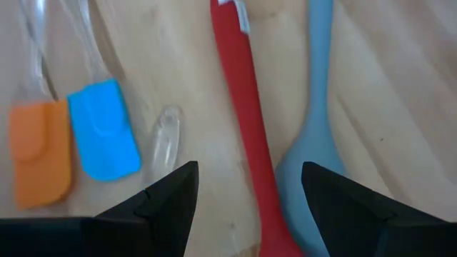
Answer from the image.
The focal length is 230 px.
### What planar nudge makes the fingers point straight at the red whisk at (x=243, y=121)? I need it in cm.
0.2 to the left / 1.0 up

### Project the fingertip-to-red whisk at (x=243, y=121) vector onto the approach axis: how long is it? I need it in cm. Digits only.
4.4

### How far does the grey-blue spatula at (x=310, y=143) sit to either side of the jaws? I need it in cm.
4.4 to the right

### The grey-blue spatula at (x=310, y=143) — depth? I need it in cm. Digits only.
15.5

